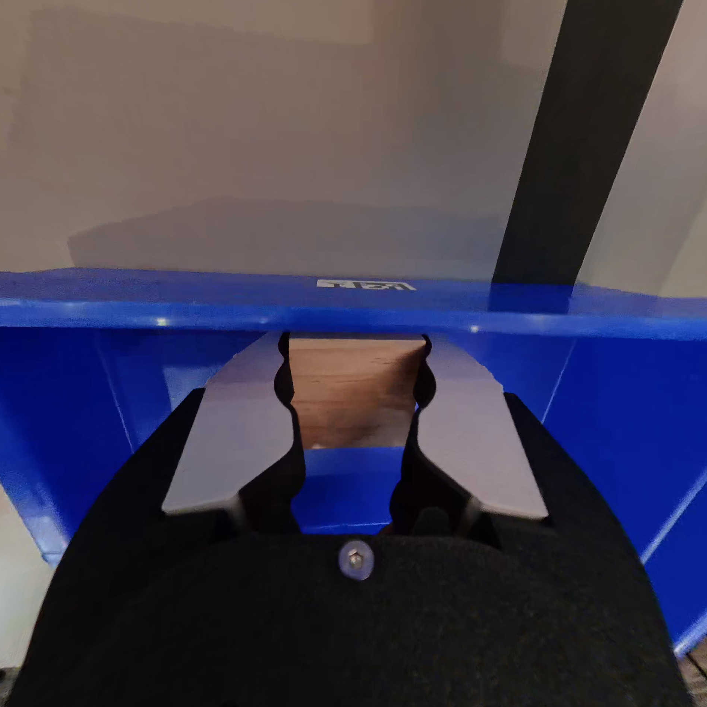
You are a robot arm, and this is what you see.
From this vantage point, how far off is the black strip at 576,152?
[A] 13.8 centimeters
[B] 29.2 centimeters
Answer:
[A]
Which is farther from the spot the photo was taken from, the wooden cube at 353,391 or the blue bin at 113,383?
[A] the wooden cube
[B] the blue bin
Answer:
[B]
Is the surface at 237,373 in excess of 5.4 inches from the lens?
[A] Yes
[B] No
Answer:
[B]
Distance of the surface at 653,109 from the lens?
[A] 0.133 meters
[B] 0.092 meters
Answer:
[A]
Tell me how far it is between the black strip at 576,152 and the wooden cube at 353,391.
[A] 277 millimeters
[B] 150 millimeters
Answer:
[B]
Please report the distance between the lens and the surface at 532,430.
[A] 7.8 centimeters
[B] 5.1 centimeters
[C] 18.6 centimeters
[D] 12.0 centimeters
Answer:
[A]
